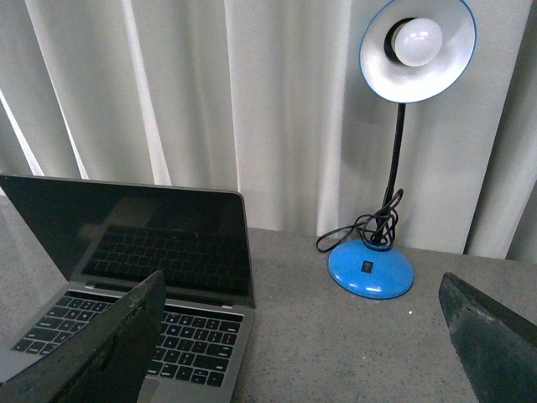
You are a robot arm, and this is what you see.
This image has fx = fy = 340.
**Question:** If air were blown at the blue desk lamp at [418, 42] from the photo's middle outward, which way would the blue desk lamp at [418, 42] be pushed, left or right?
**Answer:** right

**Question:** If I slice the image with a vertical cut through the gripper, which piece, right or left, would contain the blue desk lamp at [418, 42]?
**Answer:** right

